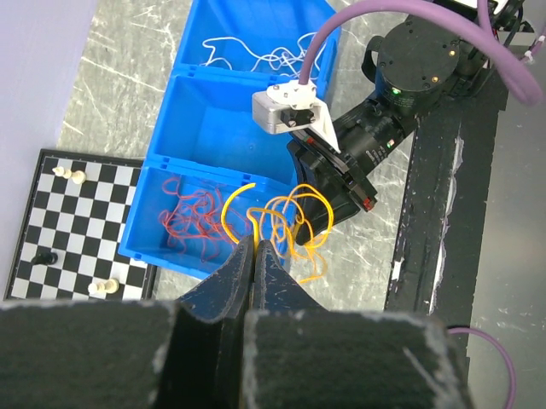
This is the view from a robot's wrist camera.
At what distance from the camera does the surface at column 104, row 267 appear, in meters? 0.610
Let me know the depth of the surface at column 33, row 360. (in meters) 0.031
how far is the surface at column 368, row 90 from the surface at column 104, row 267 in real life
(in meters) 0.568
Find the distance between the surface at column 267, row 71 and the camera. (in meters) 0.609
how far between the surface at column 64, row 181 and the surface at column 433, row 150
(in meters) 0.685
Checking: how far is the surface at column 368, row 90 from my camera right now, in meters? 0.569
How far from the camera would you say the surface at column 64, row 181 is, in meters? 0.660
